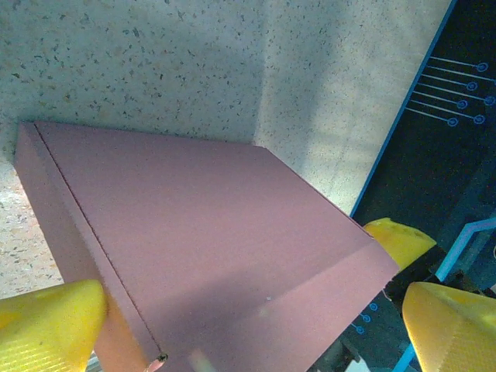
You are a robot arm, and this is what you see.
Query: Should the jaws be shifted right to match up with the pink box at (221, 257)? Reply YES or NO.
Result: NO
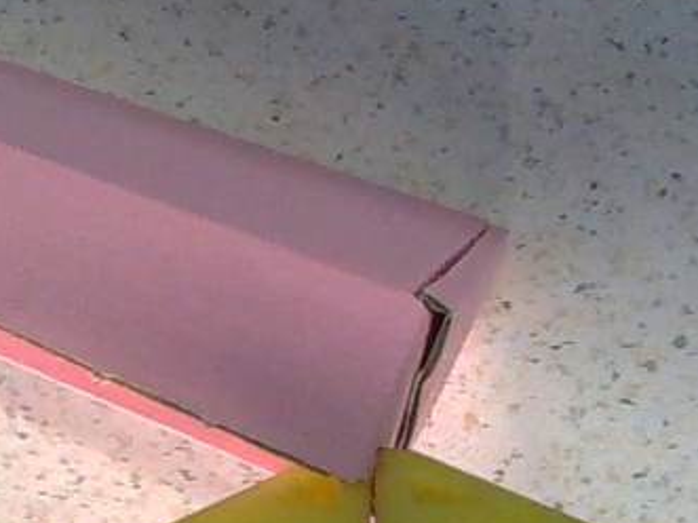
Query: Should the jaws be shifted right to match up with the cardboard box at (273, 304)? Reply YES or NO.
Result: NO
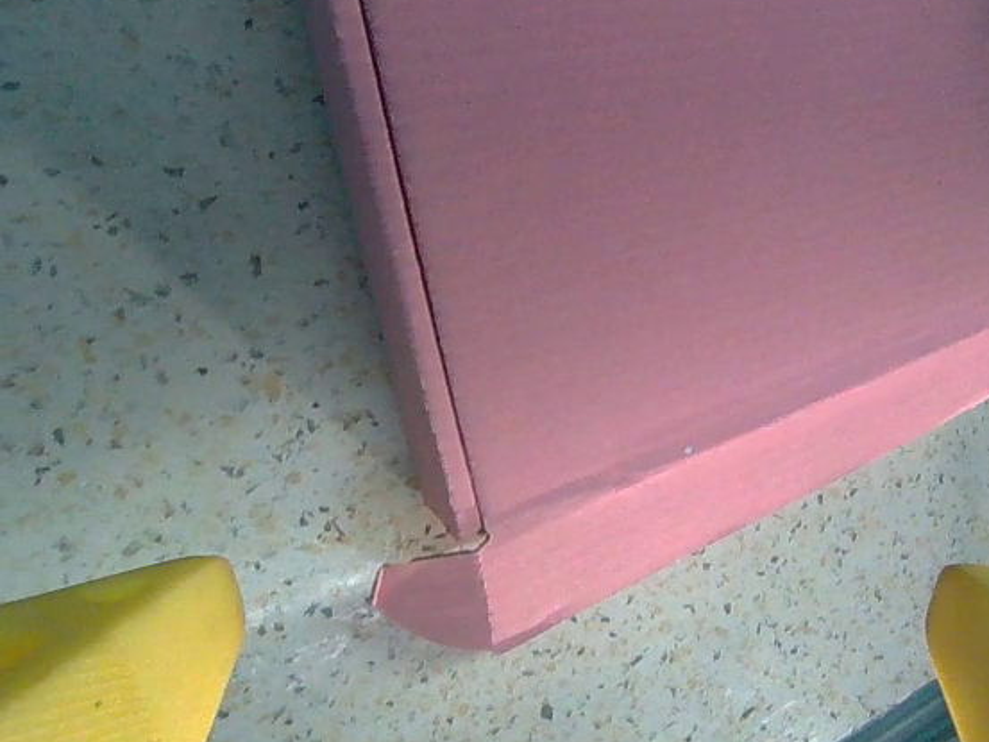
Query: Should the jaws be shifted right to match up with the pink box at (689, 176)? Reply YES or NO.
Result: YES
